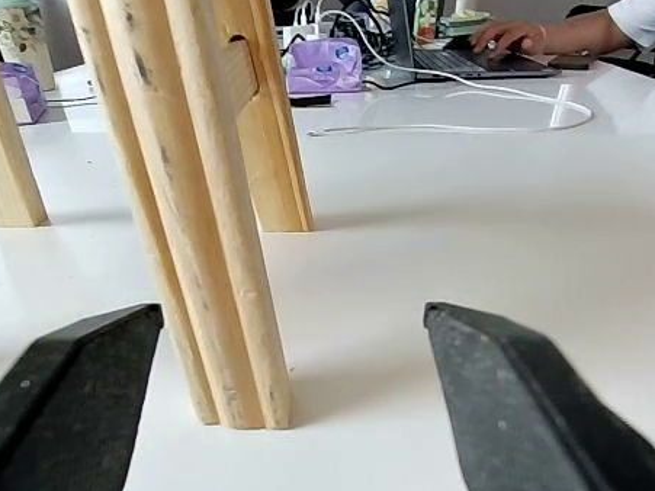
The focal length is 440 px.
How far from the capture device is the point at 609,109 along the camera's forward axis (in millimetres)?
598

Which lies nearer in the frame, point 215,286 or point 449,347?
point 449,347

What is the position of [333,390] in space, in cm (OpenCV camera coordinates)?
(0.2, 5.6, 16.7)

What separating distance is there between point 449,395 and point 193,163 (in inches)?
3.45

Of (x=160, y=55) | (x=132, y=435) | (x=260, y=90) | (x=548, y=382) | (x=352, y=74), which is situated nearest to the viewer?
(x=548, y=382)

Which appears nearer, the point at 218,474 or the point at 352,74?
the point at 218,474

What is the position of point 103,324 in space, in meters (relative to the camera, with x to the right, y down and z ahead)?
(-0.040, 0.014, 0.077)

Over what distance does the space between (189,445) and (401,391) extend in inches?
3.16

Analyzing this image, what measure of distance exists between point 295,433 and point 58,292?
0.542 ft

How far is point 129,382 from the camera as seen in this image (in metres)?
0.083

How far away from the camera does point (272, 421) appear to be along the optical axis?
0.151 metres

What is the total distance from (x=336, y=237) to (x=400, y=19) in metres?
0.652

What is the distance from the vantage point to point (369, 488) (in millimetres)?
130

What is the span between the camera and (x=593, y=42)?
3.136 ft

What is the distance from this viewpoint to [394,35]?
853mm

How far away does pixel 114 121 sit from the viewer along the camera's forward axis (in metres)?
0.122

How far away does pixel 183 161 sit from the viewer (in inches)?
4.75

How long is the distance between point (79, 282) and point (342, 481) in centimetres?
19.0

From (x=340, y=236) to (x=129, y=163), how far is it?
17.6cm

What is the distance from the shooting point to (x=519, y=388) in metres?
0.062

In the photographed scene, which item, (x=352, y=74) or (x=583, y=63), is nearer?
(x=352, y=74)

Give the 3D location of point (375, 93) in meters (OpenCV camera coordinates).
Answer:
(0.074, -0.235, 0.723)

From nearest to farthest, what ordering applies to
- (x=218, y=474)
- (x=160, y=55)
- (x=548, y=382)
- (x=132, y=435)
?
1. (x=548, y=382)
2. (x=132, y=435)
3. (x=160, y=55)
4. (x=218, y=474)
